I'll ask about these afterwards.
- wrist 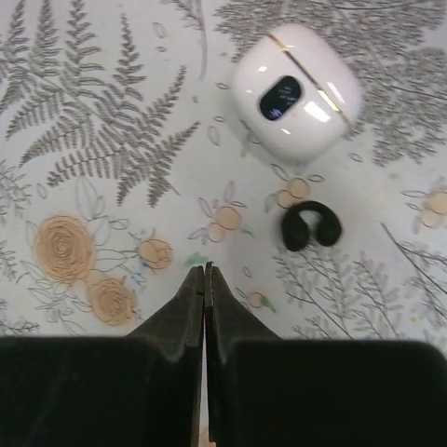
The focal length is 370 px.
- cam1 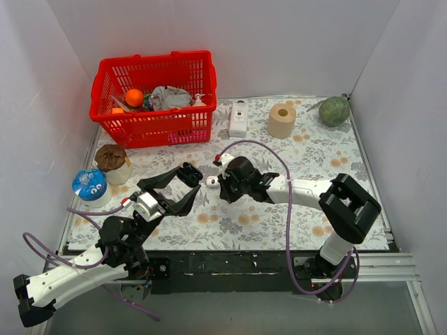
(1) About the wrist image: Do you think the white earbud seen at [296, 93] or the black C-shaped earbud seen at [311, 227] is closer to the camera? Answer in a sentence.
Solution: The white earbud sits closer.
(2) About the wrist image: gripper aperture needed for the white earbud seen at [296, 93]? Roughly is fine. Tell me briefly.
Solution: About 4 centimeters across.
